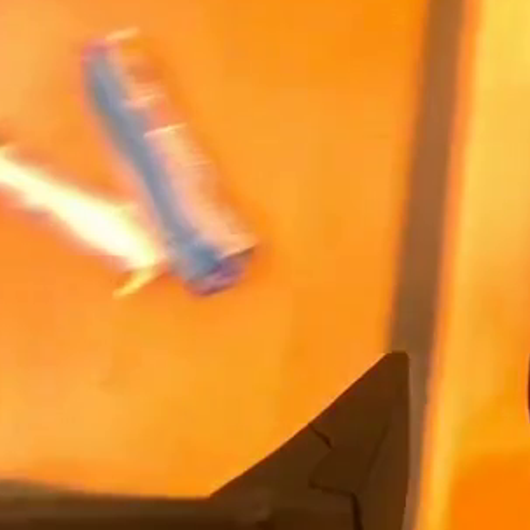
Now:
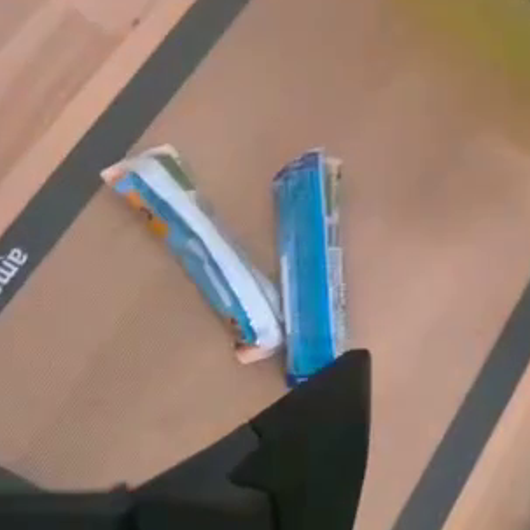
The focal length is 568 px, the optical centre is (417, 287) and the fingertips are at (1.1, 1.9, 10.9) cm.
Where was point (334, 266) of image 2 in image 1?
[181, 146]
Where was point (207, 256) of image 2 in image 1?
[44, 205]
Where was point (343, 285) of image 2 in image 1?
[204, 161]
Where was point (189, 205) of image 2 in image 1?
[7, 163]
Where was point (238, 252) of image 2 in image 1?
[82, 188]
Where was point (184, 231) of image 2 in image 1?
[17, 192]
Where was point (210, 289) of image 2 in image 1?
[65, 236]
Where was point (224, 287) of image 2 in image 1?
[76, 228]
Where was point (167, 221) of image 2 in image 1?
out of view
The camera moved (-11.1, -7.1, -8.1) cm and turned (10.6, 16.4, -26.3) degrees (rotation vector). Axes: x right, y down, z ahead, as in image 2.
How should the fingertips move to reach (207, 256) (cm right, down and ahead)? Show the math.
Match in image 1: (44, 205)
Lens distortion: small
With the camera's turn undone = (44, 205) rotated by (-10.6, -16.4, 26.3) degrees = (-144, 69)
Disparity in x = -144 - 207 = -351 px
Pixels from centre = -144 - 417 = -561 px
Depth = (focal length * move right - pixels from centre * move ahead) / disparity = (568 * (-11.1) - (-561) * (-8.1)) / (-351) = (-6304.8 - 4544.1) / (-351) = -10848.9 / (-351) = 30.9 cm
Right of the camera = (x - centre x) * depth / focal length = (207 - 417) * 30.9 / 568 = -11.4 cm
Down from the camera = (y - centre y) * depth / focal length = (256 - 287) * 30.9 / 568 = -1.7 cm
From the fingertips = (right, down, depth) - fingertips = (-11.4, -1.7, 30.9) - (1.1, 1.9, 10.9) = (-12.5, -3.6, 20.0) cm
Would closing now pinch that exact spot? no
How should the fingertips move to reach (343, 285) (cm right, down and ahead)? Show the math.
Match in image 1: (204, 161)
Lens distortion: small
With the camera's turn undone = (204, 161) rotated by (-10.6, -16.4, 26.3) degrees = (78, 127)
Disparity in x = 78 - 343 = -265 px
Pixels from centre = 78 - 417 = -339 px
Depth = (focal length * move right - pixels from centre * move ahead) / disparity = (568 * (-11.1) - (-339) * (-8.1)) / (-265) = (-6304.8 - 2745.9) / (-265) = -9050.7 / (-265) = 34.2 cm
Right of the camera = (x - centre x) * depth / focal length = (343 - 417) * 34.2 / 568 = -4.5 cm
Down from the camera = (y - centre y) * depth / focal length = (285 - 287) * 34.2 / 568 = -0.1 cm
From the fingertips = (right, down, depth) - fingertips = (-4.5, -0.1, 34.2) - (1.1, 1.9, 10.9) = (-5.6, -2.0, 23.3) cm
Would closing now pinch that exact spot? no
